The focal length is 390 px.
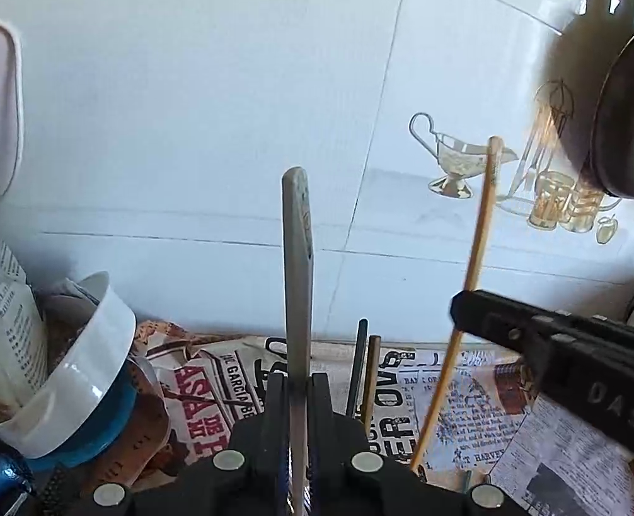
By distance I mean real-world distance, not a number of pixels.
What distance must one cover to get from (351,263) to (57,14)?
1.280 ft

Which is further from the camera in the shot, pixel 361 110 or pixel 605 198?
pixel 605 198

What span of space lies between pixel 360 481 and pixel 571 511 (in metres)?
0.49

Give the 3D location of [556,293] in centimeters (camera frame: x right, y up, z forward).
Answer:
(35.3, -4.5, 49.1)

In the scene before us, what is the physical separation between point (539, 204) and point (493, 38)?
0.669ft

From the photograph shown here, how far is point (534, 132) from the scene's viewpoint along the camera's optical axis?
35.7 cm

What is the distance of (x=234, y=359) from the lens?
1.462ft

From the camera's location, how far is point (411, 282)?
1.453 feet

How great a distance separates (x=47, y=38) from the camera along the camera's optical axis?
240 millimetres

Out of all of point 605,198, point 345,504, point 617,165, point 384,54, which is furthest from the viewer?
point 605,198

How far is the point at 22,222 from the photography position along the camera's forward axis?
1.070ft

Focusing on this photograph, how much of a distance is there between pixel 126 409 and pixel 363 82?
0.37 metres

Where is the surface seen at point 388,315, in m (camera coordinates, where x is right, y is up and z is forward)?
(0.088, -0.069, 0.465)

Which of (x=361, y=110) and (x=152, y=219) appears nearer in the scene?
(x=361, y=110)

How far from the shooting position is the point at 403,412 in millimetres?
447

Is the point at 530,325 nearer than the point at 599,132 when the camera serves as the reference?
Yes

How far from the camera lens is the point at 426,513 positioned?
0.195ft

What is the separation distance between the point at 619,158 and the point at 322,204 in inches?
13.27

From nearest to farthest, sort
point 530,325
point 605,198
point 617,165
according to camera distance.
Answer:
point 530,325 → point 617,165 → point 605,198

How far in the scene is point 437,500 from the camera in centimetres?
6.6

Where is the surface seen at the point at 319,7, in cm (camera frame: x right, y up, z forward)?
(0.4, 21.0, 27.5)

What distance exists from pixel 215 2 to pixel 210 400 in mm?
406

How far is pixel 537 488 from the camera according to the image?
36.0 centimetres
